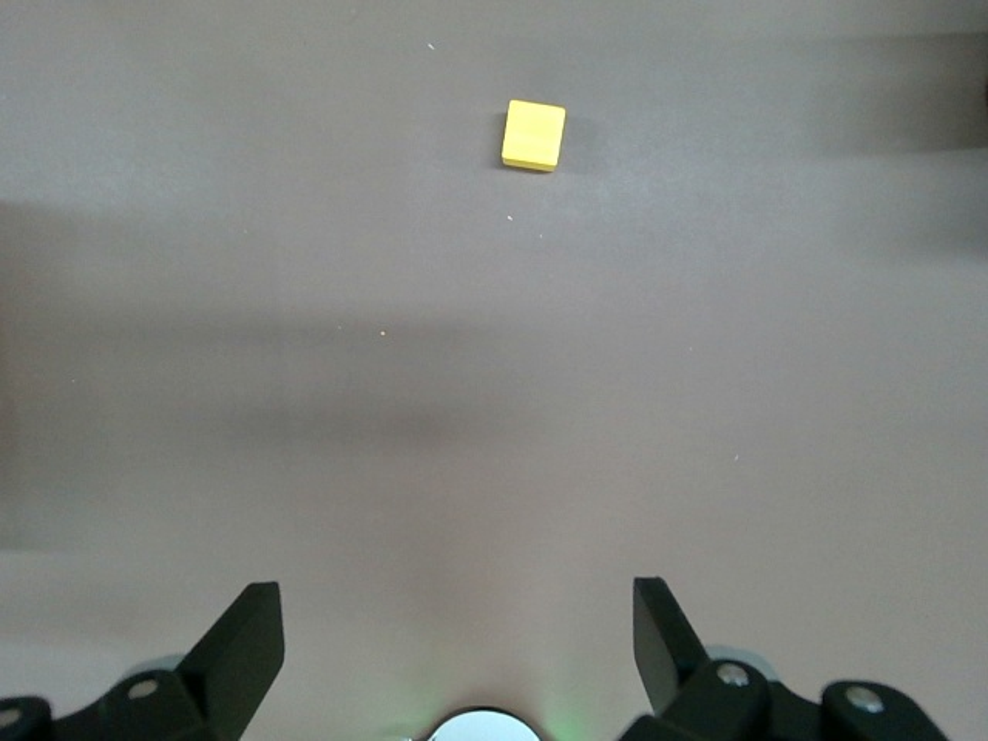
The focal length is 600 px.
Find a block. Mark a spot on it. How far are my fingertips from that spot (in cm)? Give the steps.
Where the fingertips would meet: at (458, 590), depth ≈ 16.4 cm
Block: at (533, 135), depth ≈ 52.5 cm
Ahead = object depth - fingertip depth = 52.5 - 16.4 = 36.1 cm
Right of the fingertips ≈ 4.2 cm
Down from the fingertips ≈ -26.9 cm
Straight-line distance = √(ahead² + right² + down²) = √(36.1² + 4.2² + (-26.9)²) = 45.2 cm
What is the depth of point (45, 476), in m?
0.666
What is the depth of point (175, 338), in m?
0.625
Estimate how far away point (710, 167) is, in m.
0.564
